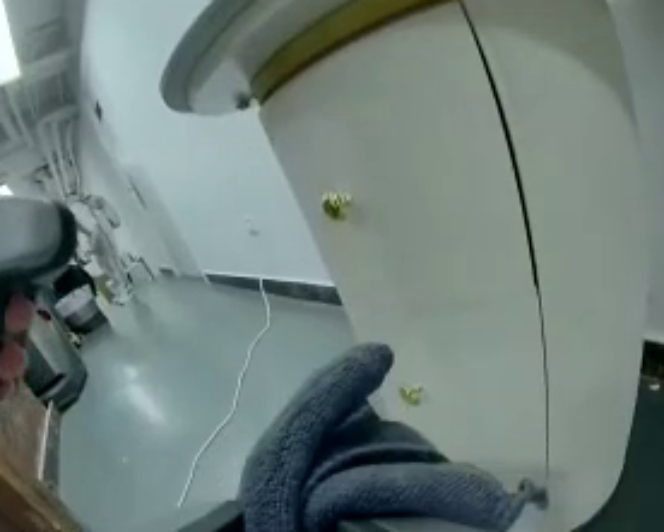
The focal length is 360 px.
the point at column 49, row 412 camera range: 137.4 cm.
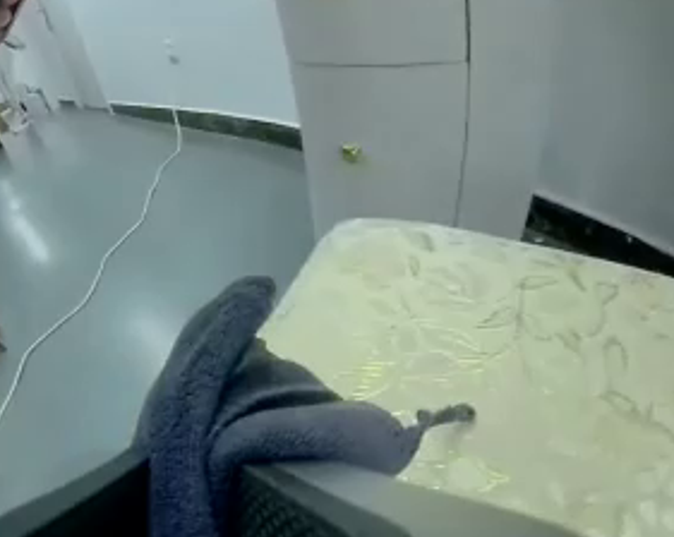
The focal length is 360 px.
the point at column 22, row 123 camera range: 256.6 cm.
